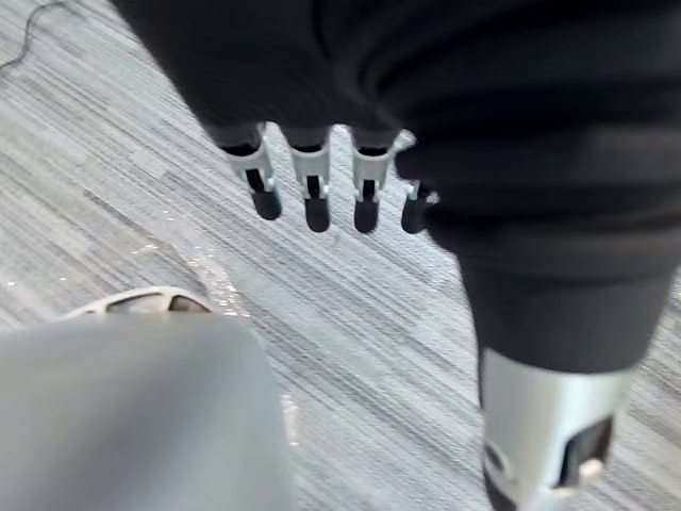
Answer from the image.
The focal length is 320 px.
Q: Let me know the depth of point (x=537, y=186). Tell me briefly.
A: The depth is 0.048 m.
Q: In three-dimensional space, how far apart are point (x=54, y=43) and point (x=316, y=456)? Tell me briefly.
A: approx 0.852 m
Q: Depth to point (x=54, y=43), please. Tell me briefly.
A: Maybe 0.578 m.
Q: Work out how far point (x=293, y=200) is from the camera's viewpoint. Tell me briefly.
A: 0.551 m from the camera.
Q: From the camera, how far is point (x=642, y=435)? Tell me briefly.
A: Approximately 0.510 m.
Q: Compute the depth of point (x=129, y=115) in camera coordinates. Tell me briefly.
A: The camera is 0.557 m from point (x=129, y=115).
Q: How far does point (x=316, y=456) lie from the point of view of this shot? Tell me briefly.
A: The camera is 0.461 m from point (x=316, y=456).
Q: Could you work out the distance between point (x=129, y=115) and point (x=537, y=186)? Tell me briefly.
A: ~0.700 m
